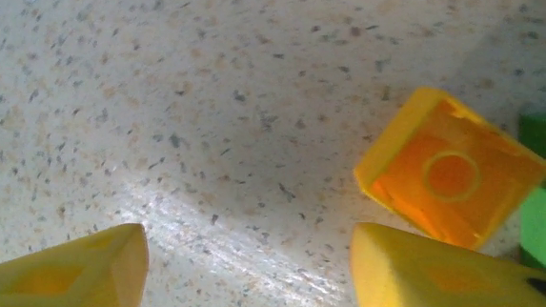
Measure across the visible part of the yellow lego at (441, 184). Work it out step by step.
Actual span ≈ 3.1 cm
Opposite edges: (414, 224), (485, 121)
Span in pixels = sqrt((485 - 414)^2 + (224 - 121)^2) = 125 px
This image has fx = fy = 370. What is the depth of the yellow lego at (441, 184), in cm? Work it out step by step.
Depth = focal length * actual span / span in pixels = 370 * 3.1 / 125 = 9.2 cm
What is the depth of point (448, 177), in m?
0.092
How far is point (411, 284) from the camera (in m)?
0.062
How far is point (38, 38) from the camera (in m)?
0.130
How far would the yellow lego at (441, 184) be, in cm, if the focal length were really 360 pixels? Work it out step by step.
Depth = focal length * actual span / span in pixels = 360 * 3.1 / 125 = 8.9 cm
